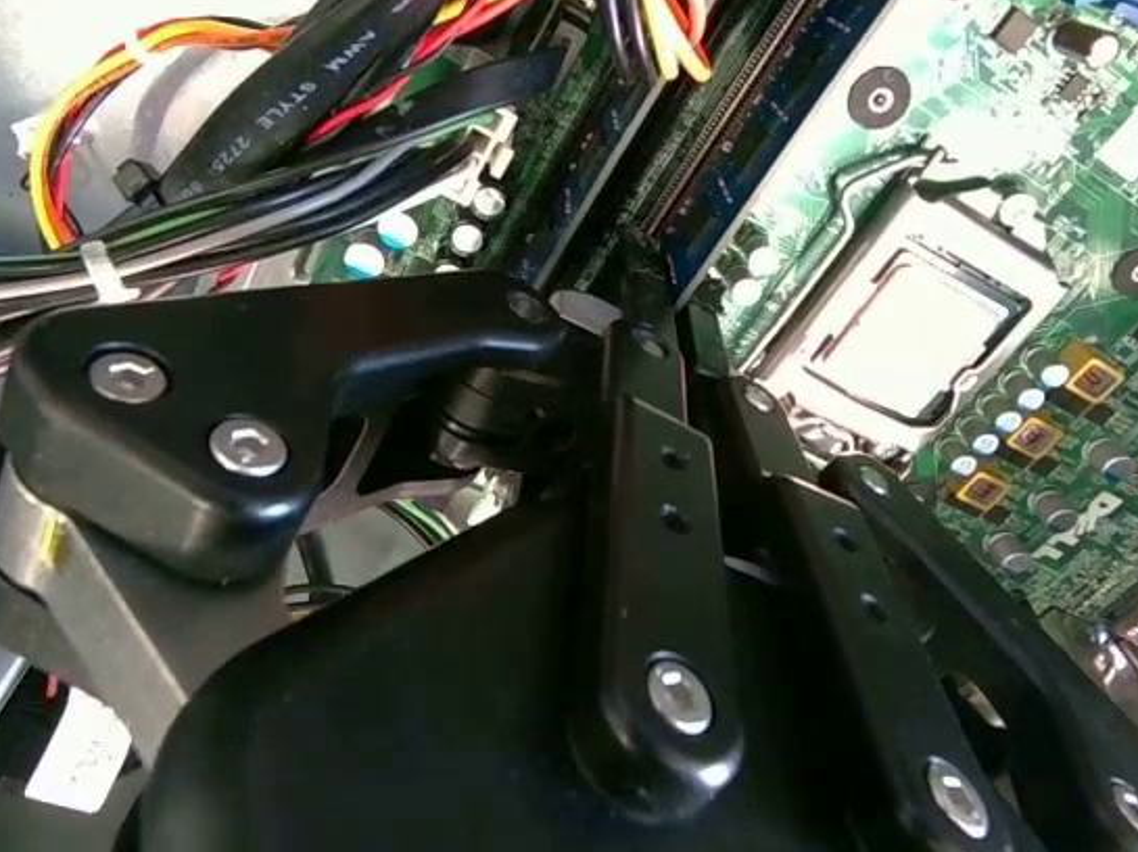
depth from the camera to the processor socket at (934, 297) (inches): 6.8
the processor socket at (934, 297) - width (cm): 5.3
